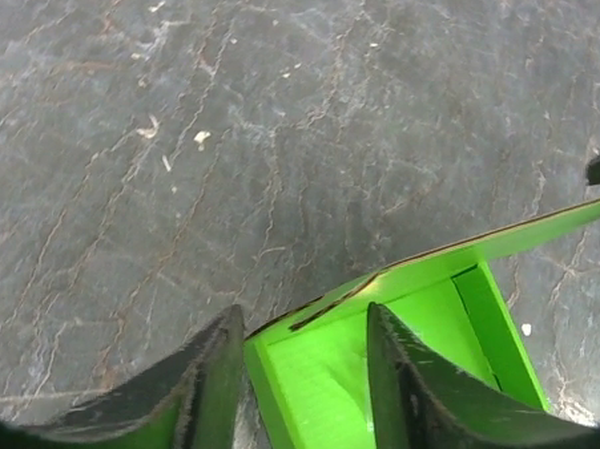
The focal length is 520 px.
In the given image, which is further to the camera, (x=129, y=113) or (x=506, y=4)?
(x=506, y=4)

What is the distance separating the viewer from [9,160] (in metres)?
0.220

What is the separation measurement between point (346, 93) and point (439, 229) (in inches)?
3.64

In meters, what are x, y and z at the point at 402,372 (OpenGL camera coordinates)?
(0.019, -0.027, -0.093)

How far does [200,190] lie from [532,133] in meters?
0.228

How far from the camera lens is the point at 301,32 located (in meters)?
0.303

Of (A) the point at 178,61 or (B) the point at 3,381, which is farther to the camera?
(A) the point at 178,61

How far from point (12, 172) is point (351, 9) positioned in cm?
21.4

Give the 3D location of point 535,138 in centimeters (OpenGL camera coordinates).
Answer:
(15.5, 5.6, -34.3)

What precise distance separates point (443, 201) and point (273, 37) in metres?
0.132

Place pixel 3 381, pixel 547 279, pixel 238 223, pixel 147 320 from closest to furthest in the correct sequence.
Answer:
pixel 3 381
pixel 147 320
pixel 238 223
pixel 547 279

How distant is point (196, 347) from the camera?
0.365ft

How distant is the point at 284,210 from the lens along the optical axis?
25.7cm

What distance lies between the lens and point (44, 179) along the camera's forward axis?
8.73 inches

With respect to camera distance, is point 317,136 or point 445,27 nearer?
point 317,136

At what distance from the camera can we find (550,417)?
2.64 inches

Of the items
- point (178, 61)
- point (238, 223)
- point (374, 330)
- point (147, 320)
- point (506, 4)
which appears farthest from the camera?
point (506, 4)

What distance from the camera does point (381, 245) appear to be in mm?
270

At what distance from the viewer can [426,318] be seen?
0.855 ft

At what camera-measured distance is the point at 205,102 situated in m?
0.263

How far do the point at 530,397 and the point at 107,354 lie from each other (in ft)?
0.635

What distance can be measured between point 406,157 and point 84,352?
194mm

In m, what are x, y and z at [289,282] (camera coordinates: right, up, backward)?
(-0.005, -0.027, -0.244)
